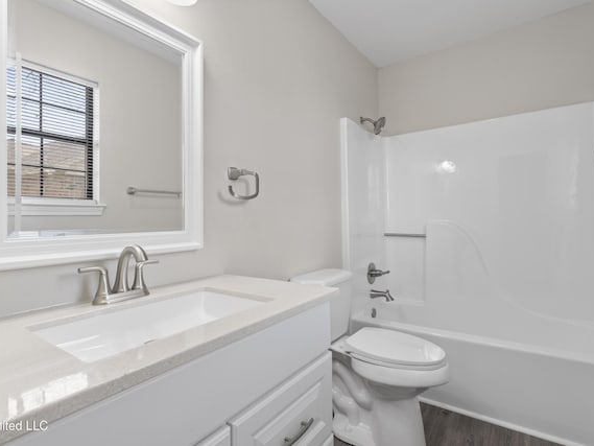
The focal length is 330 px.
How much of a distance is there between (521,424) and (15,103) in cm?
255

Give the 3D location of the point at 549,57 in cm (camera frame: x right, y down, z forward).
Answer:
(176, -115, 232)

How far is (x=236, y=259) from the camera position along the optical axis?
1449 mm

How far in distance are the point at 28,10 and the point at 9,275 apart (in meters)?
0.70

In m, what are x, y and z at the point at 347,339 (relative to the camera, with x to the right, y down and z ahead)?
(0.26, 0.61, 1.71)

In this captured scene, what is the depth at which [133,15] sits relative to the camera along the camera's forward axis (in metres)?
1.08

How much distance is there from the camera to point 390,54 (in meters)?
2.77

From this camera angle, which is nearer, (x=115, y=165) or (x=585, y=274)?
(x=115, y=165)

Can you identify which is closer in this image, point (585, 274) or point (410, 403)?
point (410, 403)

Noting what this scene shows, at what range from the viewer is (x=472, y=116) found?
2.59 metres

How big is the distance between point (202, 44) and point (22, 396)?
1.27 m

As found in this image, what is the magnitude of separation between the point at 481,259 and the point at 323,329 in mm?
1853

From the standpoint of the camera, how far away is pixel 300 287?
110cm

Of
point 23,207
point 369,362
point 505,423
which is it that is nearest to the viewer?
point 23,207

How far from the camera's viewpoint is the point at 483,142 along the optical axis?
2445 millimetres

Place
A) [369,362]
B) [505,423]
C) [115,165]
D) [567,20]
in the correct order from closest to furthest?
1. [115,165]
2. [369,362]
3. [505,423]
4. [567,20]

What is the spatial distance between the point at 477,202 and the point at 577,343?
105cm

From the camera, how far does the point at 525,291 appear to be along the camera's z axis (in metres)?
2.27

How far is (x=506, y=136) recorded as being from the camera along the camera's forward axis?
2.37 m

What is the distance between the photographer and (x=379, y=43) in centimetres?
257

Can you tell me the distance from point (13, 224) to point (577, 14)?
128 inches

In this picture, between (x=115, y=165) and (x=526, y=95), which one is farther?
(x=526, y=95)

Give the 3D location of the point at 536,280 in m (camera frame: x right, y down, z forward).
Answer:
(1.61, 0.39, 2.25)
